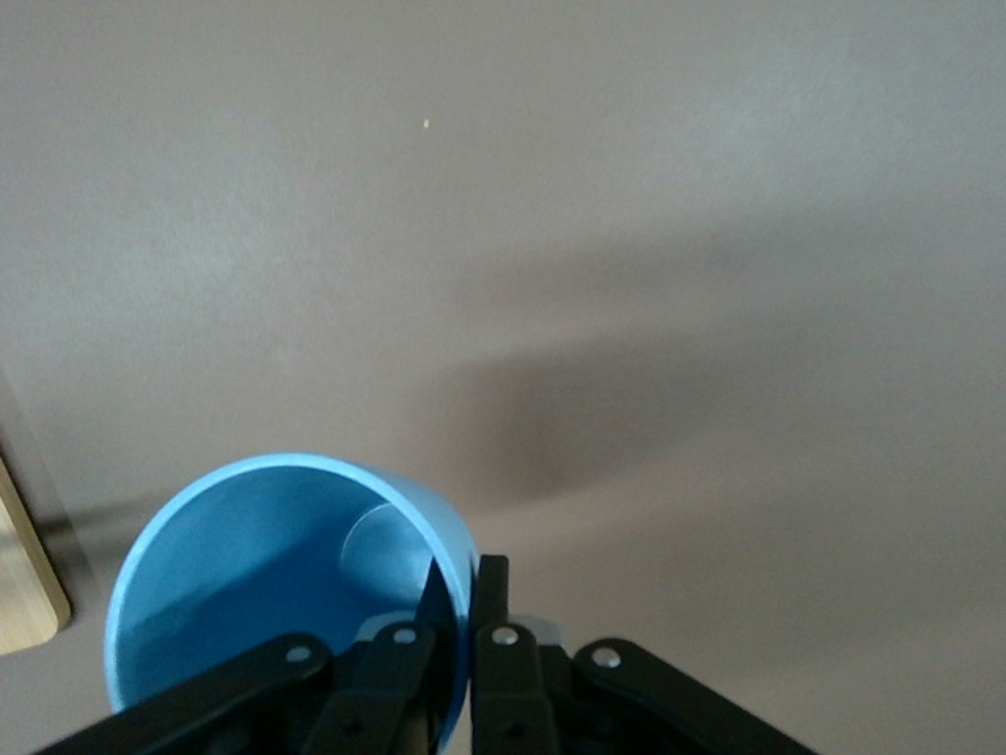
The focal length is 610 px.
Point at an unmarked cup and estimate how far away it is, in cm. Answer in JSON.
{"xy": [280, 543], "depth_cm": 17.8}
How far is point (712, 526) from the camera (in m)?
0.386
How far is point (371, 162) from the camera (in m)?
0.320
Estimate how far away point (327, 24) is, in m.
0.305
